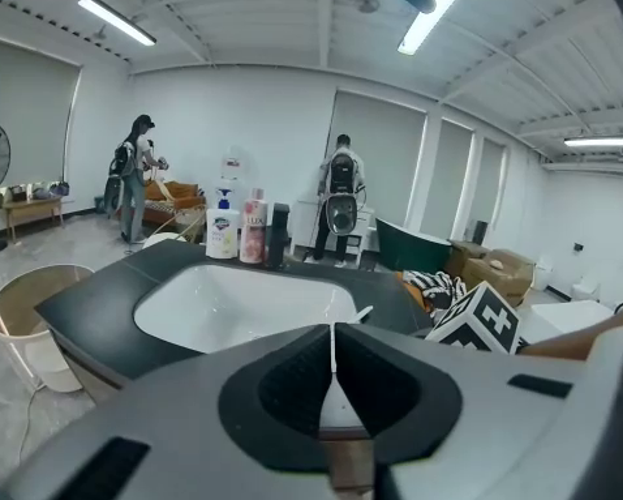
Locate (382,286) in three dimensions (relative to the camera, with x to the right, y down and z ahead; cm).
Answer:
(21.1, 11.3, 57.0)

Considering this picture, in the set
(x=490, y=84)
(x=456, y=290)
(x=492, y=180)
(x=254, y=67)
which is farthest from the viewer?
(x=492, y=180)

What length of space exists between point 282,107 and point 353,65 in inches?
46.92

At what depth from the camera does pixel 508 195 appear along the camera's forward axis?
2.583 metres

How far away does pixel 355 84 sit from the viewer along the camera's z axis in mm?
2239

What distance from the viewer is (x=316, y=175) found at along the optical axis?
108.84 inches

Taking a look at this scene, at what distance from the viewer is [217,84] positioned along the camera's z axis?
89.51 inches

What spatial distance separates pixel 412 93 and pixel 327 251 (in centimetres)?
279.0

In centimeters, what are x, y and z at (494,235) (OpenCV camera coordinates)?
(348.6, -16.3, 287.7)

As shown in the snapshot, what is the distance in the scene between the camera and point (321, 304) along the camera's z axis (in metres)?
0.494

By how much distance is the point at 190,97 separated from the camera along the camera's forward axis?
7.675 feet

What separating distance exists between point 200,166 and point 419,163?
3481 mm

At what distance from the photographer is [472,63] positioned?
1.208 meters

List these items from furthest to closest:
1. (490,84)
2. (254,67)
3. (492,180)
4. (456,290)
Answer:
(492,180), (254,67), (490,84), (456,290)

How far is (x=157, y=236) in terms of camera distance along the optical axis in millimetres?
1251

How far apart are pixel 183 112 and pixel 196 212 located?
5.926 feet

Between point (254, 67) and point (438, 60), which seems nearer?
point (438, 60)

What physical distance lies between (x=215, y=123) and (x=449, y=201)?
4.013 m

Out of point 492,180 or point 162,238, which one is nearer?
point 162,238

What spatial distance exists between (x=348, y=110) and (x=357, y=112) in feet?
0.475

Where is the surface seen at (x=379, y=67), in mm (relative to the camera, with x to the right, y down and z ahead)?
(913, -2493, 1914)

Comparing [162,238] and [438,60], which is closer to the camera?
[162,238]

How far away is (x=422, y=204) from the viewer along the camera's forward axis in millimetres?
2780
